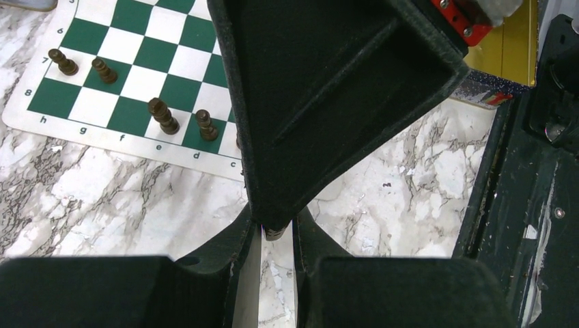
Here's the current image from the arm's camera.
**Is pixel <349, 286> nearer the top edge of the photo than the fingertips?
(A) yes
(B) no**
B

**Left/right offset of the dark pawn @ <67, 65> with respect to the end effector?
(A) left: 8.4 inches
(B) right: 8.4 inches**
A

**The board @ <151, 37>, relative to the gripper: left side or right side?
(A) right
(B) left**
B

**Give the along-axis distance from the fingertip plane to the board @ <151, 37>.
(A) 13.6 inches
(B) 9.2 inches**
B

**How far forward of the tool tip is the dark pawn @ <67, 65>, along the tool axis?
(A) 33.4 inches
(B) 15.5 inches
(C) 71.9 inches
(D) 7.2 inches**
D

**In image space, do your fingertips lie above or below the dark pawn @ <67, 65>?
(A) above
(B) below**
B

